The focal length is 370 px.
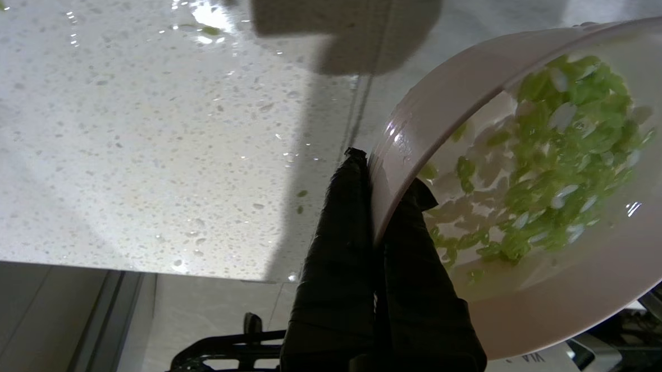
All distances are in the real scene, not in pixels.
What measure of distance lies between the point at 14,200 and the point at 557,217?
323 millimetres

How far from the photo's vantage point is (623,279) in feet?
0.497

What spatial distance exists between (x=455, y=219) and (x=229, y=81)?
0.158m

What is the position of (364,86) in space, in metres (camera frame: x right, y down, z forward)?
(0.023, -0.066, 0.247)

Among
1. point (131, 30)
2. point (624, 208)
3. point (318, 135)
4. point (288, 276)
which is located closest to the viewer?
point (624, 208)

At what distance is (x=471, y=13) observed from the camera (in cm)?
23.2

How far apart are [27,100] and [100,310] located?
943 millimetres

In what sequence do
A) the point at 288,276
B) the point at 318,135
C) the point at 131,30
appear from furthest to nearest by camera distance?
the point at 288,276, the point at 318,135, the point at 131,30

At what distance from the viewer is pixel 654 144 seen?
0.450 feet

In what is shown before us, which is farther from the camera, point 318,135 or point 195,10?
point 318,135

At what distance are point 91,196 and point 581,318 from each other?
0.298m

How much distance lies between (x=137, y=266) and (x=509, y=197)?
0.944 feet

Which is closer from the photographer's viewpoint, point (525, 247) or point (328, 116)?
point (525, 247)

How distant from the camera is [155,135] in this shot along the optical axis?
240 mm

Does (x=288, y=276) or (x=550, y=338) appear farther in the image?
(x=288, y=276)

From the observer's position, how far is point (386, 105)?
0.257m

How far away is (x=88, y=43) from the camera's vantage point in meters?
0.202

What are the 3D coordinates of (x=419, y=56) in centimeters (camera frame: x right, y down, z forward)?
(5.8, -8.4, 24.2)

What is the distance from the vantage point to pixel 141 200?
267 millimetres

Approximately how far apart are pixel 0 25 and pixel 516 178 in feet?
0.853

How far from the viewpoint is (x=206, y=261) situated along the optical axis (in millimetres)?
315

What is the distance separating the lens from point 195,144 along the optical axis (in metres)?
0.250

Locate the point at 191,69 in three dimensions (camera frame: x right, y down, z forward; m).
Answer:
(-0.083, -0.069, 0.221)
